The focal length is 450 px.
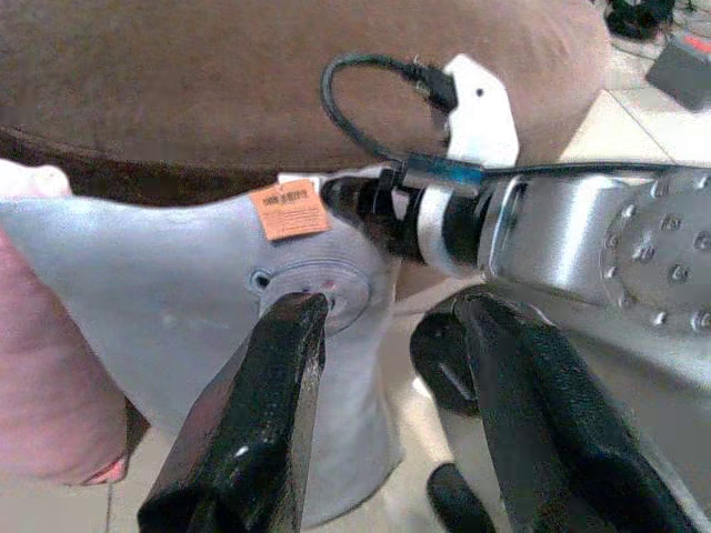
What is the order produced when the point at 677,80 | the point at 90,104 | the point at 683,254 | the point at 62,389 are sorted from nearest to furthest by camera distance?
1. the point at 683,254
2. the point at 90,104
3. the point at 62,389
4. the point at 677,80

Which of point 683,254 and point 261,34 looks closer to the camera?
point 683,254

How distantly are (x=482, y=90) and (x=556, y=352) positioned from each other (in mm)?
200

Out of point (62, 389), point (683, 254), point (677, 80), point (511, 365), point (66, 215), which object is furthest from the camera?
point (677, 80)

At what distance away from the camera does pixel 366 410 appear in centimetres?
41.3

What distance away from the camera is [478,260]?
0.221 metres

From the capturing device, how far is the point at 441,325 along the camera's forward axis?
0.336 m

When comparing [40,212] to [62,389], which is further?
[62,389]

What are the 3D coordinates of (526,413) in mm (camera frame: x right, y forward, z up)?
(26, 69, -22)

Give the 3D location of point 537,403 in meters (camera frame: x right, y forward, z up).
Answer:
(0.026, 0.066, -0.020)

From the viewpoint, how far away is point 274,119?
1.095 ft

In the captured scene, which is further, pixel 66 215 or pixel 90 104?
pixel 90 104

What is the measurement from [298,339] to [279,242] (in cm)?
20.6

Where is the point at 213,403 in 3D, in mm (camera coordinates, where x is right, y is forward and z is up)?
(-21, 64, -19)

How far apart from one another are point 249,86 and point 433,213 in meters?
0.191

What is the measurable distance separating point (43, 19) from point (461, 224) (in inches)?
14.10

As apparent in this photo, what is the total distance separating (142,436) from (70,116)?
1.274ft

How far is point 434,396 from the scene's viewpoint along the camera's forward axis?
0.363 meters

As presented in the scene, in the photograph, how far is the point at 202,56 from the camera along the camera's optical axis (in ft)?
1.106

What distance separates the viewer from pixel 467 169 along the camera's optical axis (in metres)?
0.195

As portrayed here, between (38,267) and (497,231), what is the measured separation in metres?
0.275

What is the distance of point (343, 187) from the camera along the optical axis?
0.284 meters

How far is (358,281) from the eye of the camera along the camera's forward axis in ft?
0.975
